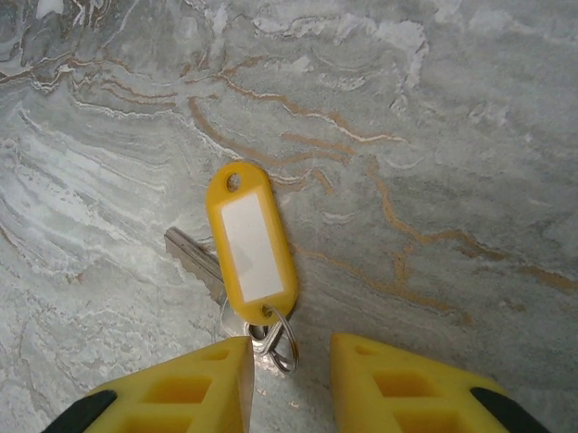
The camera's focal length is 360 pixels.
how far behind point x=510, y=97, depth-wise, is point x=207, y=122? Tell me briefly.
Looks like 4.0 cm.

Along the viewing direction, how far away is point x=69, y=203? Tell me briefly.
15.2 cm from the camera.

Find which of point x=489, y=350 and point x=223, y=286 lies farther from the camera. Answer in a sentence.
Point x=223, y=286 is further.

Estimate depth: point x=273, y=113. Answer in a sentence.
The camera is 10.6 cm from point x=273, y=113.

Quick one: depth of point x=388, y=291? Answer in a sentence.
The depth is 8.9 cm.

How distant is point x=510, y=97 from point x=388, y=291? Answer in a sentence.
My estimate is 5.2 cm.

